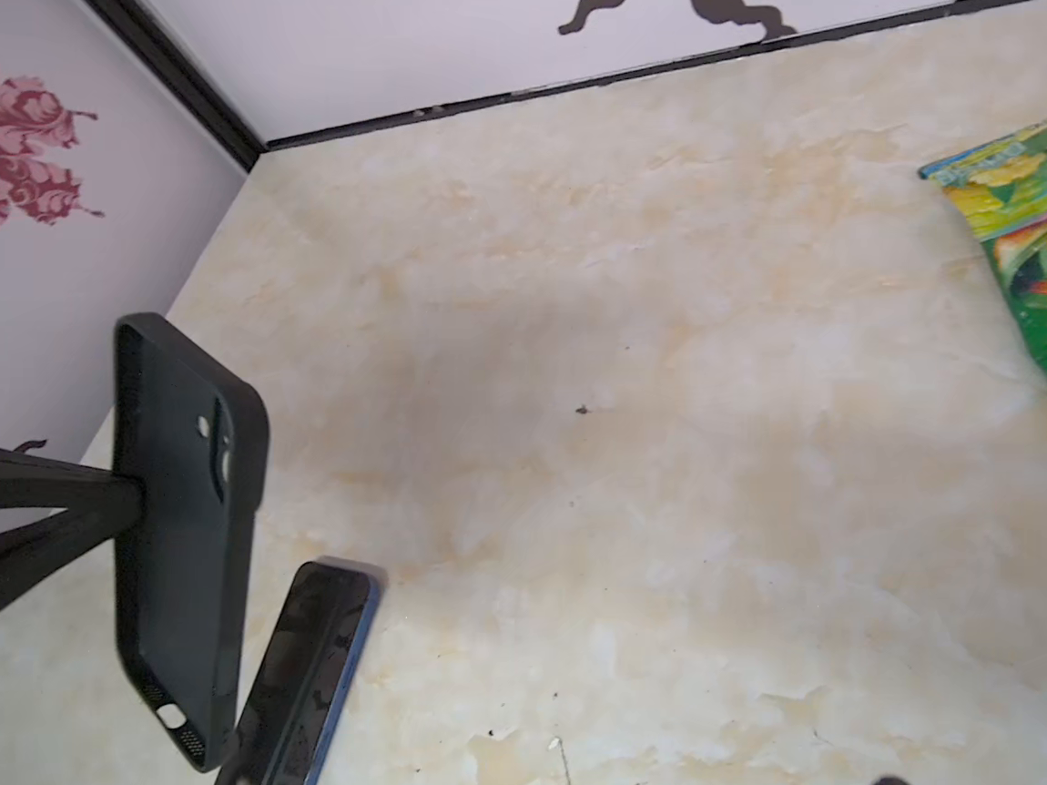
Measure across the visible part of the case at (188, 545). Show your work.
Real size ≈ 15.5 cm
Edge pixels: (185, 758), (192, 341)
Size in the image = √((192 - 185)² + (758 - 341)²) = 417 px
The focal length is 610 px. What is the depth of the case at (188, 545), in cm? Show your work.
Distance = focal length × real size / size in the image = 610 × 15.5 / 417 = 22.7 cm
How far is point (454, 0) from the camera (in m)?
0.545
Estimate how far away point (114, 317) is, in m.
0.684
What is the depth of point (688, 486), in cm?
33.3
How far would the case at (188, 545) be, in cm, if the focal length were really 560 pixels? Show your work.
Distance = focal length × real size / size in the image = 560 × 15.5 / 417 = 20.8 cm
